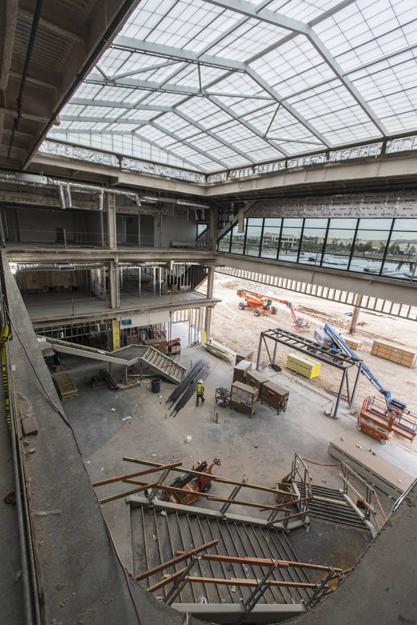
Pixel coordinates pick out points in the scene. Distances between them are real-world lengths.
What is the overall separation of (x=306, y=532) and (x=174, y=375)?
898 cm

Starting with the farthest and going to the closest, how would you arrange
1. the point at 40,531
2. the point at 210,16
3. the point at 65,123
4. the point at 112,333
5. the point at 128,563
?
the point at 112,333 → the point at 65,123 → the point at 210,16 → the point at 128,563 → the point at 40,531

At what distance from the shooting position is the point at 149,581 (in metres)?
4.08

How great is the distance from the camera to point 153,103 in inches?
408

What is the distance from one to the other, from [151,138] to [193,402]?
41.5 ft

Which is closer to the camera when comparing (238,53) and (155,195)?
(238,53)

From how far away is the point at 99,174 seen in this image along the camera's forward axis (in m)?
13.7

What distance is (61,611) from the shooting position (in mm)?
1201

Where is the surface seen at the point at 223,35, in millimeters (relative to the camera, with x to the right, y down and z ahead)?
(364, -6920, 6980)

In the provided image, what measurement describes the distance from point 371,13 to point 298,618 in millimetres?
9527

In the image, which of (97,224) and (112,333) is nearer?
(112,333)

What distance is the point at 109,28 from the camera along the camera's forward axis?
10.9ft

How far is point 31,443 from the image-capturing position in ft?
7.05

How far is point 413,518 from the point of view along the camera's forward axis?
1699 mm

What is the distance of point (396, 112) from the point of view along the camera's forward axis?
8.20 m

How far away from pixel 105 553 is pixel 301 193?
49.8 ft

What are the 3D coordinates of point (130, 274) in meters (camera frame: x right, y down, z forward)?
(-6.35, -3.07, 22.67)

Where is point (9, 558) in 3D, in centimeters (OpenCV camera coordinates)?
(-102, 126, 144)

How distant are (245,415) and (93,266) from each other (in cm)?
1077

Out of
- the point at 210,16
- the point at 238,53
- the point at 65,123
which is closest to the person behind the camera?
the point at 210,16

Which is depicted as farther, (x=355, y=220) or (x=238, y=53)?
(x=355, y=220)

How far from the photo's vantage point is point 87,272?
18828 millimetres

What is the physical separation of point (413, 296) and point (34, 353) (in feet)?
39.1
